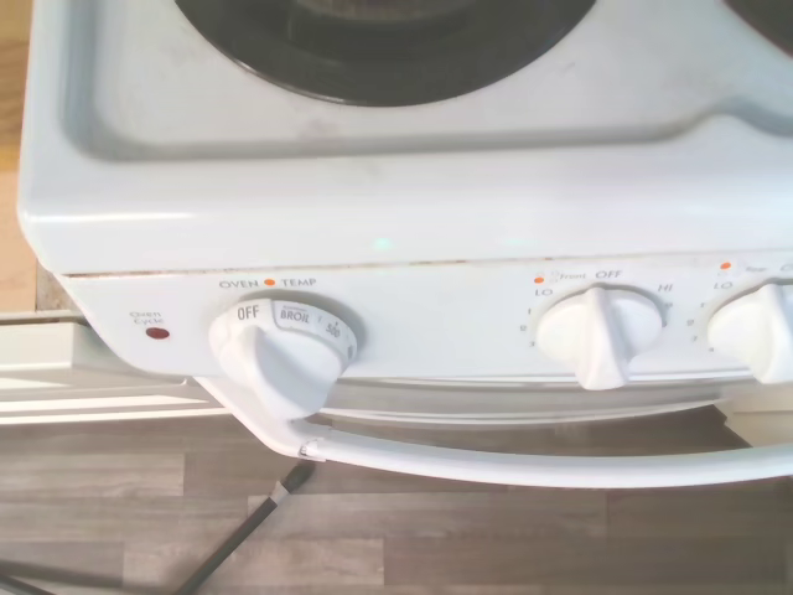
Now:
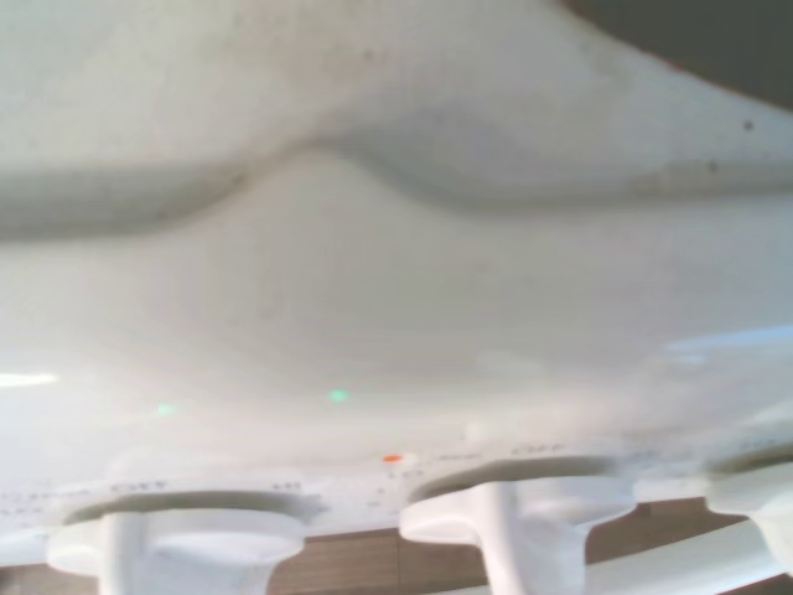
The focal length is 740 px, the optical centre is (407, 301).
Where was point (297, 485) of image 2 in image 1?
[670, 287]
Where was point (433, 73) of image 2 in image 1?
[754, 89]
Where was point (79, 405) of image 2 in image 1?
[626, 208]
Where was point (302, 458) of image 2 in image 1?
[688, 256]
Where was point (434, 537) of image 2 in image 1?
[728, 332]
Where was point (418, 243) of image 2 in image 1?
[760, 145]
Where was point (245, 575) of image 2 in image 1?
[628, 349]
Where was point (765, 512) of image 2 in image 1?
out of view
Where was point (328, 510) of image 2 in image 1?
[667, 322]
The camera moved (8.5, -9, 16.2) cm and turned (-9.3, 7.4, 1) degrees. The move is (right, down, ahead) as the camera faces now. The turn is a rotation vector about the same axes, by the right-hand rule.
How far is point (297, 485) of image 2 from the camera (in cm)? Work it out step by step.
Same point in image 1: (670, 287)
Lens distortion: small
Without the rotation = (670, 287) rotated by (9.3, -7.4, -1) degrees = (568, 164)
Disparity in y = 164 − 485 = -321 px
Pixels from centre = 164 − 301 = -137 px
Depth = (focal length × move down − pixels from centre × move ahead) / disparity = (740 × (-9) − (-137) × 16.2) / (-321) = (-6660 − (-2219.4)) / (-321) = -4440.6 / (-321) = 13.8 cm
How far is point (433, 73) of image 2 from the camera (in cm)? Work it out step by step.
Same point in image 1: (754, 89)
Lens distortion: small
Without the rotation = (754, 89) rotated by (9.3, -7.4, -1) degrees = (656, -39)
Disparity in x = 656 − 433 = 223 px
Pixels from centre = 656 − 407 = 249 px
Depth = (focal length × move right − pixels from centre × move ahead) / disparity = (740 × 8.5 − 249 × 16.2) / 223 = (6290 − 4033.8) / 223 = 2256.2 / 223 = 10.1 cm
